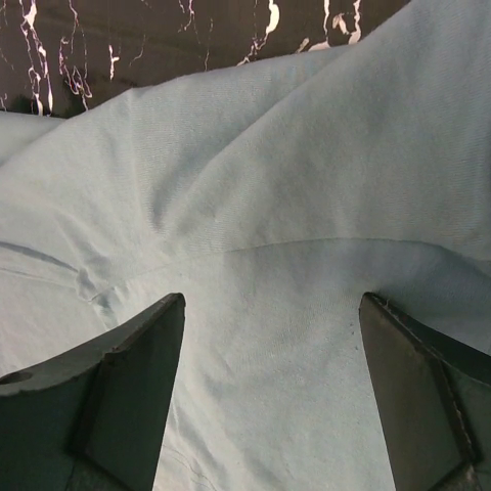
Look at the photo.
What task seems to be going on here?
The gripper seems to be handling the fabric, perhaps to pick it up or fold it, though the photo alone doesn't make that certain.
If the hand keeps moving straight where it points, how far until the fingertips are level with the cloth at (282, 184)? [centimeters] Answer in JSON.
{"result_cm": 3.3}
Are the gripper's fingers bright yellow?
No, the gripper's fingers are black or very dark grey.
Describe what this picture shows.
Two gripper fingers point at a pale blue-grey piece of fabric with a seam, which lies on a dark surface with cracked, peeling patches.
